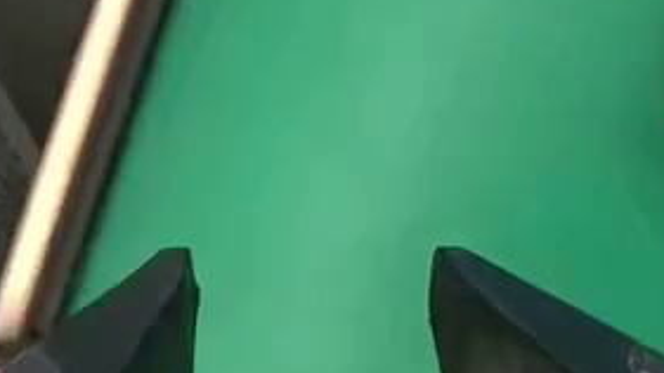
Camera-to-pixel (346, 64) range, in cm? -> ~40.3cm
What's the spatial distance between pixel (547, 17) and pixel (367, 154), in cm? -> ~11.2cm
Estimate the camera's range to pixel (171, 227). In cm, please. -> ~42.3cm
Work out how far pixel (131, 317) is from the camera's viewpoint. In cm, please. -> ~8.2cm
